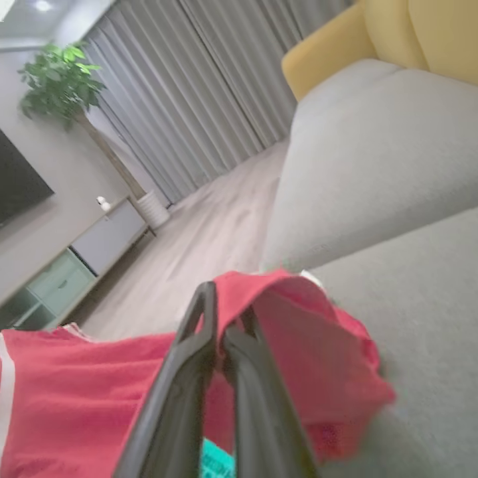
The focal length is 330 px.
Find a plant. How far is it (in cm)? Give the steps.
Pixel: (61, 97)
Opposite edges: (24, 113), (86, 63)
Span in pixels = √((86 - 24)² + (113 - 63)²) = 80 px
Physical span ≈ 77.3 cm
Distance = focal length × physical span / span in pixels = 330 × 77.3 / 80 = 318.9 cm
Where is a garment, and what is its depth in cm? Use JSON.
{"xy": [11, 402], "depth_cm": 23.0}
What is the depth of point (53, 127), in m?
3.21
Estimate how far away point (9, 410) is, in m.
0.23
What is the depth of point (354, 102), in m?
1.19
